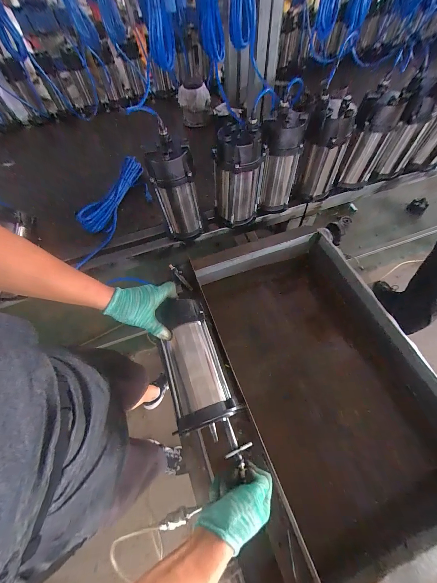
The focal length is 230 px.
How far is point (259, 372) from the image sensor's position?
82.0 centimetres

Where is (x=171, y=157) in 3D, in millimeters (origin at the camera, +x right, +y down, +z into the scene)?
(-109, -307, 525)

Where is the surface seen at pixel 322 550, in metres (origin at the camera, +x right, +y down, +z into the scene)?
(0.224, 0.560, 0.495)

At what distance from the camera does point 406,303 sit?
0.927m

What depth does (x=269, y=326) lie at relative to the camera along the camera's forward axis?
0.867 m

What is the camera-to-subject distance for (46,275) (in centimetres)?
36.2

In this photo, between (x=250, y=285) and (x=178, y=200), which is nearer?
(x=178, y=200)

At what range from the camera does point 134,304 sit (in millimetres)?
442

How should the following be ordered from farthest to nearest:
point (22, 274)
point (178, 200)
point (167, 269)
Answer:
1. point (167, 269)
2. point (178, 200)
3. point (22, 274)

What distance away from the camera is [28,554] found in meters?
0.274

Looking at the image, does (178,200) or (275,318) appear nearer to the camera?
(178,200)

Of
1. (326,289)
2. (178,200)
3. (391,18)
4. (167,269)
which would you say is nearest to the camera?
(178,200)

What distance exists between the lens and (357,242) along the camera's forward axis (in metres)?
1.709

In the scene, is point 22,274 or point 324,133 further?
point 324,133

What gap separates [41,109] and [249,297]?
1262 millimetres

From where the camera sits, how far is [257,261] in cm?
76.5

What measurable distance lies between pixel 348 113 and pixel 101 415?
2.827 ft

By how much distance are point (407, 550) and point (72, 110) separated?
1.756m

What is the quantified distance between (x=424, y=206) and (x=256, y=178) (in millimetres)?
1752

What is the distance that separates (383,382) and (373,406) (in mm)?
79

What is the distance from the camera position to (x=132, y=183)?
0.877 meters

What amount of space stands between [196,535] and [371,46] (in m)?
2.051

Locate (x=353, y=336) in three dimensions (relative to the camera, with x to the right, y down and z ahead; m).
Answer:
(0.460, 0.152, 0.780)
